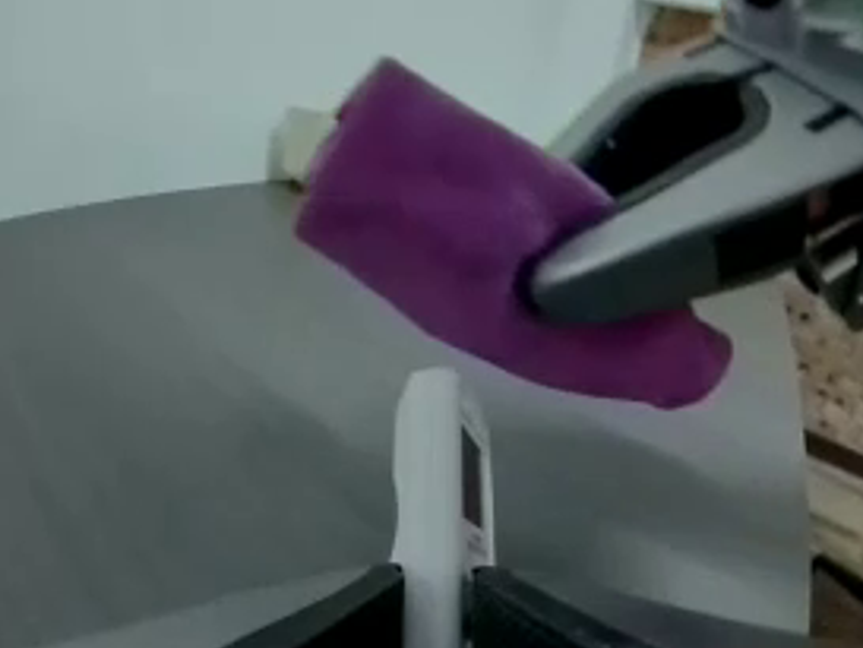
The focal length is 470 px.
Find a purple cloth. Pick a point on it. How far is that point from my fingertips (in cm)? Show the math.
Where the fingertips would meet: pixel (457, 561), depth ≈ 11.0 cm
Purple cloth: pixel (428, 197), depth ≈ 11.5 cm
Ahead = object depth - fingertip depth = 11.5 - 11.0 = 0.5 cm
Right of the fingertips ≈ -0.7 cm
Down from the fingertips ≈ -8.9 cm
Straight-line distance = √(ahead² + right² + down²) = √(0.5² + (-0.7)² + (-8.9)²) = 8.9 cm
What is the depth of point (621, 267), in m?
0.12
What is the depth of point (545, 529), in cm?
21.3
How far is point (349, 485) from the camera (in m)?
0.22
